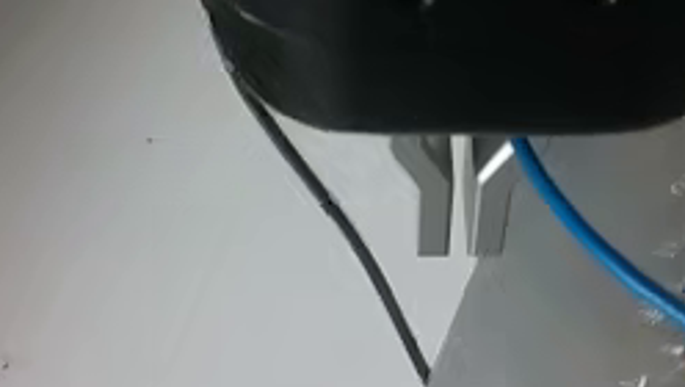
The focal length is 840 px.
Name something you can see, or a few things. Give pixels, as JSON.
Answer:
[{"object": "black wire", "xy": [363, 255]}]

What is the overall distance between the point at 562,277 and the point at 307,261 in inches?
36.80

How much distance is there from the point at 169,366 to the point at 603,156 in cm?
97.6

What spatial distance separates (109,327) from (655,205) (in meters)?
1.081

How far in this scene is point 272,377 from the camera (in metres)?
1.069

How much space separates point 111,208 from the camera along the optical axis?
1.334 m

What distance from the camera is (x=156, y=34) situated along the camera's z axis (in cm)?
154.9

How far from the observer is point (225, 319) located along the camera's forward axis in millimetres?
1144

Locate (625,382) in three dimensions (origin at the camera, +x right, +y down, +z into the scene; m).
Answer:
(0.069, 0.046, 0.201)

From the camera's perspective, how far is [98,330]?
3.977 ft

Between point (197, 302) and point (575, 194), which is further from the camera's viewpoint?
point (197, 302)

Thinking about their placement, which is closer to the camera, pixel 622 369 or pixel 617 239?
pixel 622 369

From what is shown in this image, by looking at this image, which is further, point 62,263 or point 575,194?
point 62,263

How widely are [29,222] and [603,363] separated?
4.296 ft

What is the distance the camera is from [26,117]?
60.84 inches

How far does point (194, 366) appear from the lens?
1120 millimetres

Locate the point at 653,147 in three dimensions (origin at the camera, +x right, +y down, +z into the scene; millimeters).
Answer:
(89, -13, 236)

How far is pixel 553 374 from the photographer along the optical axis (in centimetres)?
20.9
